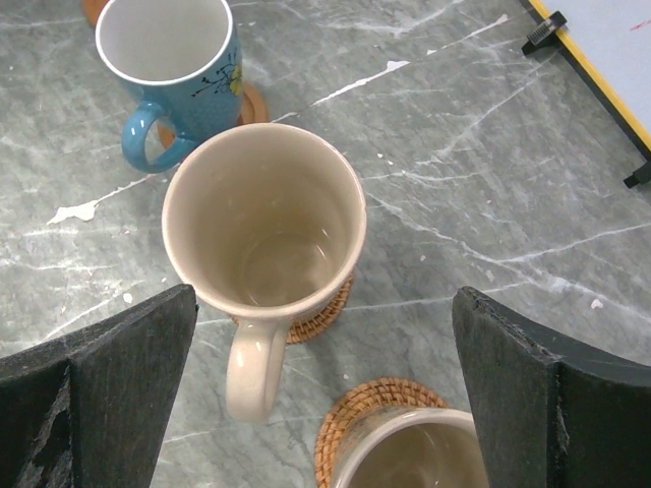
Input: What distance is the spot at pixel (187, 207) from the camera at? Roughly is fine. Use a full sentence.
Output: From the viewpoint of this photo, the spot at pixel (187, 207) is 21 centimeters away.
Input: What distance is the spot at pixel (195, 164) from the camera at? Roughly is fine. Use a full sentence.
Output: From the viewpoint of this photo, the spot at pixel (195, 164) is 21 centimeters away.
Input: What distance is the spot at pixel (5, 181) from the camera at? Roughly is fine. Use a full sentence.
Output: From the viewpoint of this photo, the spot at pixel (5, 181) is 36 centimeters away.
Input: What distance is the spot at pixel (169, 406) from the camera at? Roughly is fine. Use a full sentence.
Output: From the viewpoint of this photo, the spot at pixel (169, 406) is 13 centimeters away.
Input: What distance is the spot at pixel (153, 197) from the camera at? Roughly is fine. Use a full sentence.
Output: From the viewpoint of this photo, the spot at pixel (153, 197) is 36 centimeters away.
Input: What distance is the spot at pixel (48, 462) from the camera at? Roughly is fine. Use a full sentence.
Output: From the viewpoint of this photo, the spot at pixel (48, 462) is 8 centimeters away.
